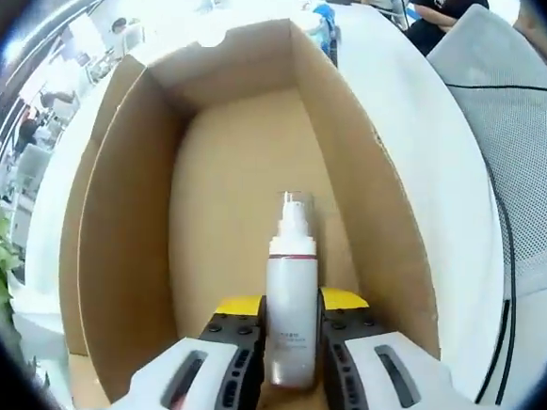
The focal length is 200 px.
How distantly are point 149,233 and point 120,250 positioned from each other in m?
0.04

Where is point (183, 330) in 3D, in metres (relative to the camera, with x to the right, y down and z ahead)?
(-0.074, 0.100, 0.124)

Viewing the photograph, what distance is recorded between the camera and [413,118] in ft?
0.56

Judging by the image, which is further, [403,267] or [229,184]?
[229,184]

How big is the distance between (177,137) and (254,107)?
93mm

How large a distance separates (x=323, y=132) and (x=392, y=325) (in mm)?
135

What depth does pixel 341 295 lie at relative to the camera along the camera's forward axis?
0.09m

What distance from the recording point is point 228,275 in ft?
0.45

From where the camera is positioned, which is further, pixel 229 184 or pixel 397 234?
pixel 229 184

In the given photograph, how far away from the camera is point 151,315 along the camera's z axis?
0.10 metres

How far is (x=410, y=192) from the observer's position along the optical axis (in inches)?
5.63

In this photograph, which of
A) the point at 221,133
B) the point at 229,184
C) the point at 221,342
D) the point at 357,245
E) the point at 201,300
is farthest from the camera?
the point at 221,133

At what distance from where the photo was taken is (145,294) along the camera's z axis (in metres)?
0.11

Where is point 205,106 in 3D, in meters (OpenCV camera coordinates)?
(-0.081, -0.114, 0.203)

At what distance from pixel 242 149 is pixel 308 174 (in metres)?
0.07

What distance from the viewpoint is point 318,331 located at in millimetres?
88

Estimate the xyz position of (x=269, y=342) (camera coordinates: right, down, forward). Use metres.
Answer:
(-0.003, 0.072, 0.086)

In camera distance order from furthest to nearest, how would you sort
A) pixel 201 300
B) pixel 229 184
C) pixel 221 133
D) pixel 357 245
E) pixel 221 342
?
pixel 221 133 > pixel 229 184 > pixel 201 300 > pixel 357 245 > pixel 221 342

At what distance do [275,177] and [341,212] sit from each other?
0.196ft

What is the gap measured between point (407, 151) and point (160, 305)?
0.831ft

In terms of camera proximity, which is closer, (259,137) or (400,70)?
(259,137)

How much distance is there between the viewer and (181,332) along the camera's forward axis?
0.405 ft

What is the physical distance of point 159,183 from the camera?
15.8cm
